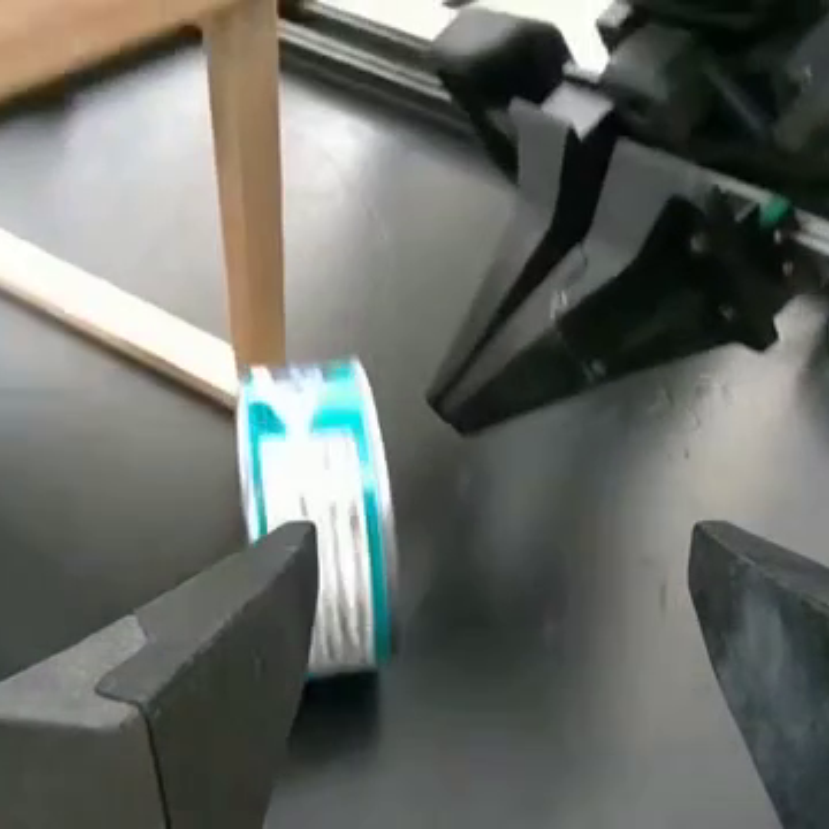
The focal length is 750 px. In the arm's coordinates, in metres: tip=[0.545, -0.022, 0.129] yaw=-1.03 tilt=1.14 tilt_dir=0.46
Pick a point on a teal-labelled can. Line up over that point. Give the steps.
Teal-labelled can: at (312, 459)
Going straight down, the gripper lands at: (401, 820)
Offset right in the image ≈ -0.034 m
Offset up in the image ≈ 0.059 m
Image right, in the arm's axes = (cos(yaw), sin(yaw)) = (cos(-1.03), sin(-1.03)) = (0.515, -0.857)
Image up, in the arm's axes = (-sin(yaw), cos(yaw)) = (0.857, 0.515)
Move = offset right × image right + offset up × image up = -0.034 × (0.515, -0.857) + 0.059 × (0.857, 0.515) = (0.033, 0.060) m
New position = tip + move = (0.545, -0.022) + (0.033, 0.060) = (0.578, 0.038) m
Distance to move = √(0.033² + 0.060²) = 0.068 m
Lined up before the move (within 0.02 m)? 0.068 ≥ 0.02, so no
